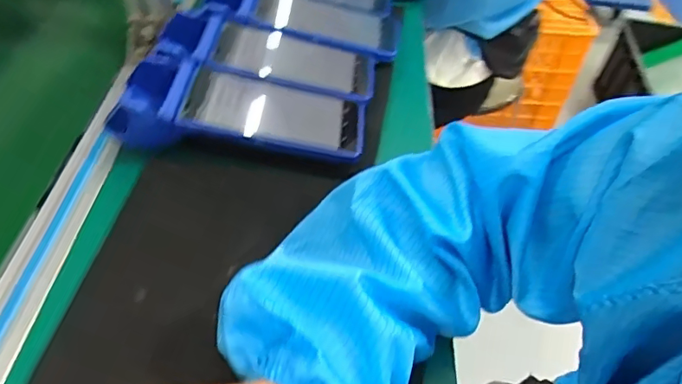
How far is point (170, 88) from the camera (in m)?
0.447
